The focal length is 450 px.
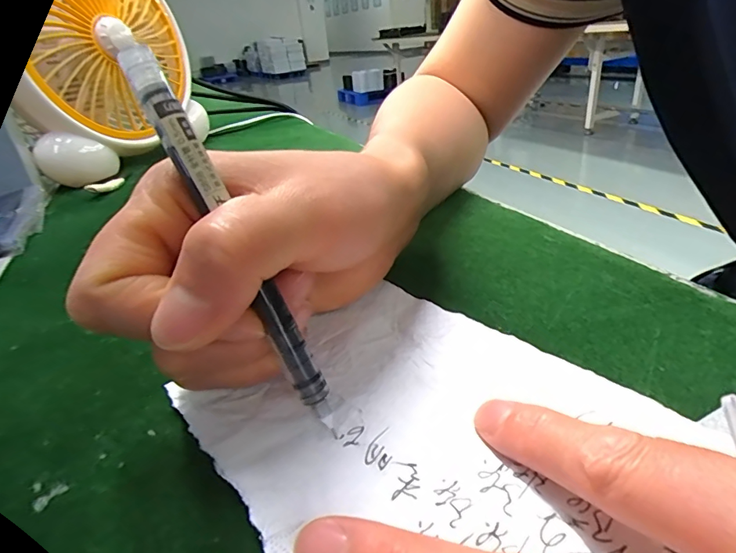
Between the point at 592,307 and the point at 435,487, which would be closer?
the point at 435,487

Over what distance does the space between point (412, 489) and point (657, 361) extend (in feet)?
0.31

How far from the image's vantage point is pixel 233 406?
15.1 centimetres

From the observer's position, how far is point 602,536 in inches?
4.11

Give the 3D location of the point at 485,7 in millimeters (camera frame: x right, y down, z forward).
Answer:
(79, -180, 304)

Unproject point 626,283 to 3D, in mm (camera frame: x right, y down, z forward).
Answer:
(110, 3, 194)

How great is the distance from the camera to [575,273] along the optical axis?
207 millimetres

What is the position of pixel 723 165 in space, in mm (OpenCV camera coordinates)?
(183, -57, 234)

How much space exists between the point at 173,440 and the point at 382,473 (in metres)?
0.07

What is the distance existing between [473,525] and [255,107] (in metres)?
0.66

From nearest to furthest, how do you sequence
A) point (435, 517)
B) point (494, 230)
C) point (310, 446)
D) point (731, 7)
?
1. point (435, 517)
2. point (310, 446)
3. point (731, 7)
4. point (494, 230)

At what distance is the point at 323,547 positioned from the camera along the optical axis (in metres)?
0.10

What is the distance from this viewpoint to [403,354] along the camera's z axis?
0.17 meters

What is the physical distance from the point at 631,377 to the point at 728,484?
0.07 meters

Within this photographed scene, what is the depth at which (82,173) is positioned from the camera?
1.501 feet

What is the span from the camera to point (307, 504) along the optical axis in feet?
0.39

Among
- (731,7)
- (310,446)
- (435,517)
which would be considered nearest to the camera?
(435,517)

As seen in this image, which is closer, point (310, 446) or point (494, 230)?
point (310, 446)

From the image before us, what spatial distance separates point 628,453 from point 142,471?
13.1 cm

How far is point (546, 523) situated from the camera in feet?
0.36

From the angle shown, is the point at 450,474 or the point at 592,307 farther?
the point at 592,307

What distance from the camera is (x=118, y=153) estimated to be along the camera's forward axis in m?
0.47

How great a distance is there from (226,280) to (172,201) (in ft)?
0.11
